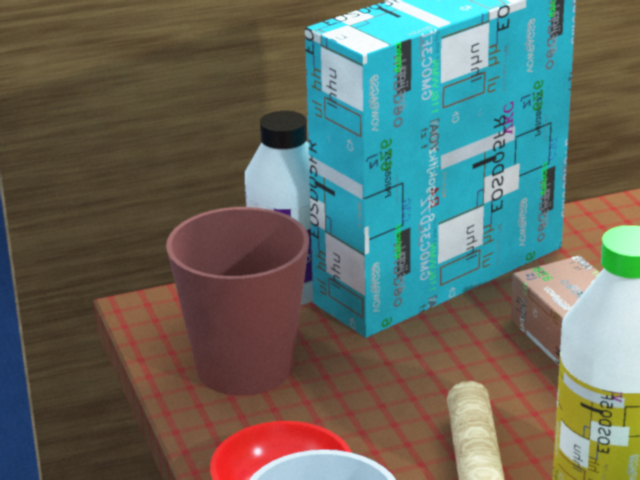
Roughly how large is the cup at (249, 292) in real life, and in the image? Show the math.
Real size ≈ 11.4 cm
Edges: (229, 208), (273, 388)
Size in pixels = √((273 - 229)² + (388 - 208)²) = 185 px
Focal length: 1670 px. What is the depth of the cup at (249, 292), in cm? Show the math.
Depth = focal length · real size / size in pixels = 1670 · 11.4 / 185 = 102.9 cm
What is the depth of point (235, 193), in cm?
149.9
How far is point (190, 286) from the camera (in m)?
0.980
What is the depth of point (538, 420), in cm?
99.1
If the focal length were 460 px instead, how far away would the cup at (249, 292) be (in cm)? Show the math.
Depth = focal length · real size / size in pixels = 460 · 11.4 / 185 = 28.3 cm
